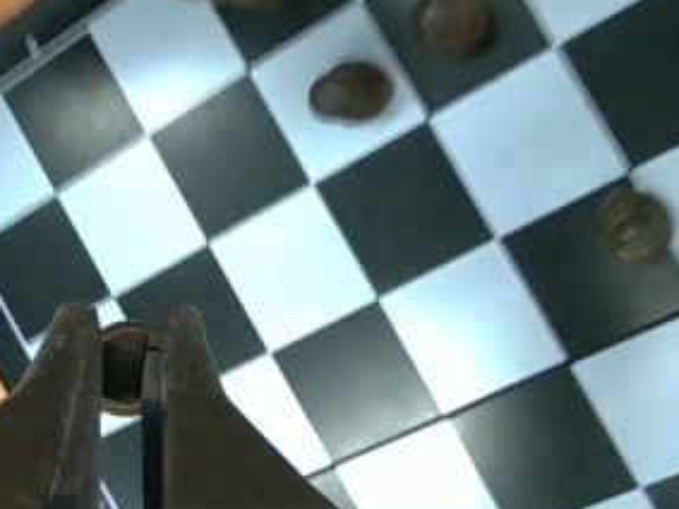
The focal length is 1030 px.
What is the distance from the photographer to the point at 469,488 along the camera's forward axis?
0.258 metres

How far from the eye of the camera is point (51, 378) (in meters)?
0.109

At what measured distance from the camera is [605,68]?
0.232m

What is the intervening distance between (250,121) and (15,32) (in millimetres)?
70

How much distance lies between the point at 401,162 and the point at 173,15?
6.7 centimetres

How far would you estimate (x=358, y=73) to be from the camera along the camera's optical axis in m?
0.235

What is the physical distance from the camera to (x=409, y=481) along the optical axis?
26.1 cm

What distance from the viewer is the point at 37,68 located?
26.2 cm

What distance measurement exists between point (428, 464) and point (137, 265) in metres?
0.088

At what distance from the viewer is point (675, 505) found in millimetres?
248

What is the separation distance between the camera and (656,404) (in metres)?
0.244

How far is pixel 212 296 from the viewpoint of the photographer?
0.263 metres

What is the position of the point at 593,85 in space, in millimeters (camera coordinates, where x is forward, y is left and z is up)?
(233, -54, 37)

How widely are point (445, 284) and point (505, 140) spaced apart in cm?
3.6

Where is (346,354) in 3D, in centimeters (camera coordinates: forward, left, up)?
(25.8, -0.1, -2.4)

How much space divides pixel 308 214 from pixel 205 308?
1.47 inches

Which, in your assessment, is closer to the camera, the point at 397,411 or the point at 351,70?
the point at 351,70

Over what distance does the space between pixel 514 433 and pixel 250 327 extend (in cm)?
6.8

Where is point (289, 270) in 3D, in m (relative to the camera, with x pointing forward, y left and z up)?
(0.257, 0.013, -0.004)
